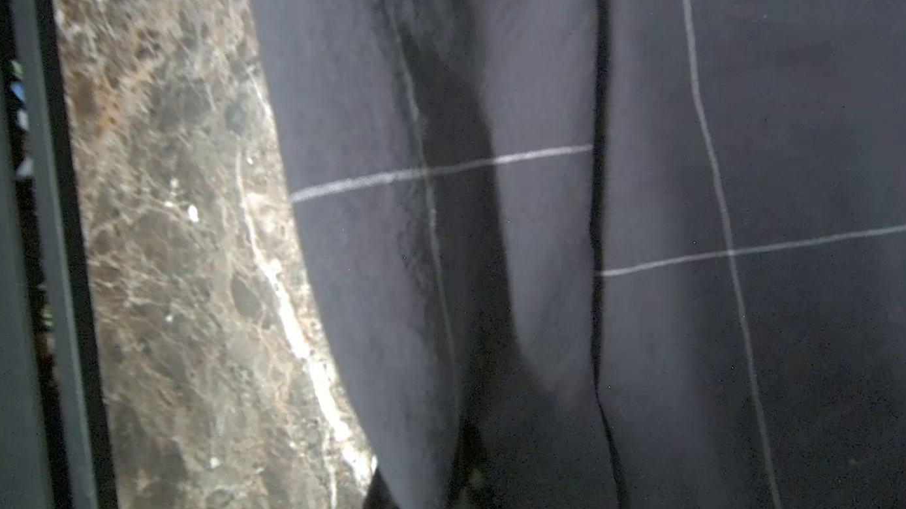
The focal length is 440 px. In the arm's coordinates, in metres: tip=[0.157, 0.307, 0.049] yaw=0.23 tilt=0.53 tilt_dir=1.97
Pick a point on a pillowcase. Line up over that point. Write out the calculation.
Pillowcase: at (824, 130)
Going straight down, the gripper lands at: (430, 439)
Offset right in the image ≈ 0.100 m
Offset up in the image ≈ 0.067 m
Image right, in the arm's axes = (cos(yaw), sin(yaw)) = (cos(0.23), sin(0.23)) = (0.974, 0.228)
Image up, in the arm's axes = (-sin(yaw), cos(yaw)) = (-0.228, 0.974)
Move = offset right · image right + offset up · image up = 0.100 · (0.974, 0.228) + 0.067 · (-0.228, 0.974) = (0.082, 0.088) m
Target = tip + move = (0.157, 0.307) + (0.082, 0.088) = (0.239, 0.395) m
Distance to move = √(0.082² + 0.088²) = 0.120 m
Lined up to begin with (within 0.02 m)? 0.120 ≥ 0.02, so no
